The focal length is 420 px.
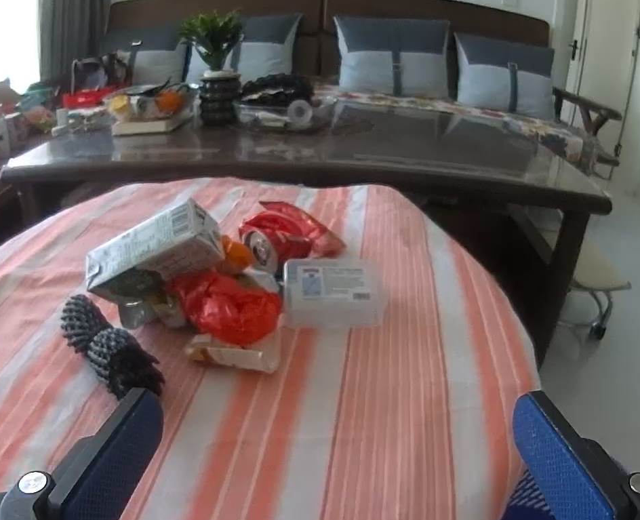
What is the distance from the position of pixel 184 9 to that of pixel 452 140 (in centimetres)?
187.2

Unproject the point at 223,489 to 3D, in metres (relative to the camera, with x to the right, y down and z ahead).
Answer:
(-0.062, 0.143, 0.228)

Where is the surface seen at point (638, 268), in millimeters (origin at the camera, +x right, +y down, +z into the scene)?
(1370, 27, 1422)

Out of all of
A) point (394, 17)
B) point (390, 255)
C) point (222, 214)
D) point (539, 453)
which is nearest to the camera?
point (539, 453)

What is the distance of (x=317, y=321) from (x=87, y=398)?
0.682 feet

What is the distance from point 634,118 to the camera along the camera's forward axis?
2.191 metres

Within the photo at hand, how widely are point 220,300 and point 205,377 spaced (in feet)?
0.209

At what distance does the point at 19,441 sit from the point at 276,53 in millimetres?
2034

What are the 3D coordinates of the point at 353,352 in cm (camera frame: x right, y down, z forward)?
(2.8, 7.8, 34.6)

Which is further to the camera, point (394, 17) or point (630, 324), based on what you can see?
point (394, 17)

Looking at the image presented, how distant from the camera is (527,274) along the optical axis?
0.924 m

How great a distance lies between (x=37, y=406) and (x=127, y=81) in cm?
204.2

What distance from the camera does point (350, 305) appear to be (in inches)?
14.18

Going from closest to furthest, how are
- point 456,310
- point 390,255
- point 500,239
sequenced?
point 456,310, point 390,255, point 500,239

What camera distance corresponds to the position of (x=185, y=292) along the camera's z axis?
32.4 centimetres

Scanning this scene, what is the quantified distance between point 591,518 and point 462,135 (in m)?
1.021

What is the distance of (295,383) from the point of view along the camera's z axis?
1.030ft

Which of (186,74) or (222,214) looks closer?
(222,214)

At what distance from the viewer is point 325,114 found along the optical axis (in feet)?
2.917

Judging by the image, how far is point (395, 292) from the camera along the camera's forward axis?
1.370 ft

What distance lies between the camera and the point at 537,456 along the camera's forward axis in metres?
0.089

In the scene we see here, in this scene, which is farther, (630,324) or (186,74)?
(186,74)

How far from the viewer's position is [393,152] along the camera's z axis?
30.72 inches
